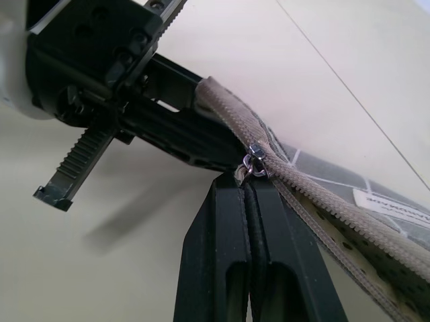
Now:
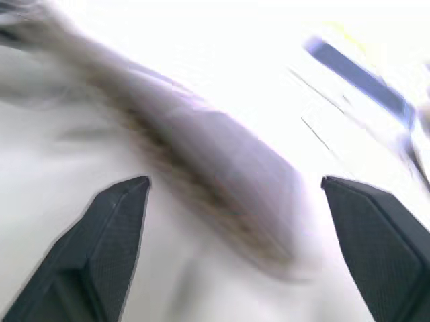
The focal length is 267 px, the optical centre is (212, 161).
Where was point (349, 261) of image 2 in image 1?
on the gripper
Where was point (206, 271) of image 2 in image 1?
out of view
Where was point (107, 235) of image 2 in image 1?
on the gripper
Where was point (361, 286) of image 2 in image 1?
on the gripper
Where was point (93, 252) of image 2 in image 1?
on the gripper
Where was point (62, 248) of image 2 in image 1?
on the gripper
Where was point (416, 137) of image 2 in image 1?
out of view
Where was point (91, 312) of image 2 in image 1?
on the gripper
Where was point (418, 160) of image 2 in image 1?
out of view
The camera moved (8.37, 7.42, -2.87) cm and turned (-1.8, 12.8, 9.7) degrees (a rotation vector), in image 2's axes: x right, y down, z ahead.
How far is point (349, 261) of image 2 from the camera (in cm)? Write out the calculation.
Same point in image 1: it moves with the camera, so can't triangulate
Depth ~ 8.2 cm
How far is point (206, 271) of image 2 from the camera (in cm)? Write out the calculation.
Same point in image 1: out of view, so can't triangulate
Depth ~ 13.2 cm
